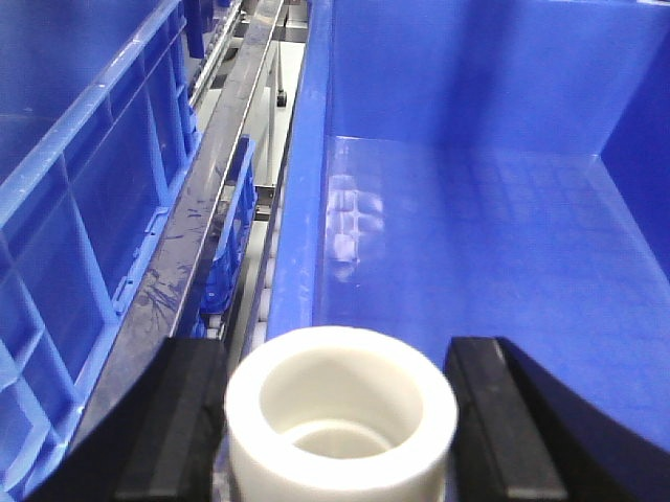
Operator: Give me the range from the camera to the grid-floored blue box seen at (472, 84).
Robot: 20.4 in
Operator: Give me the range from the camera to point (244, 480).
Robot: 3.3 in
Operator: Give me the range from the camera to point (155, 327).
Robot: 13.5 in
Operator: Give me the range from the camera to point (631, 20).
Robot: 18.4 in
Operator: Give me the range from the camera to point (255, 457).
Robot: 3.1 in
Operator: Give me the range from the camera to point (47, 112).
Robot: 22.1 in
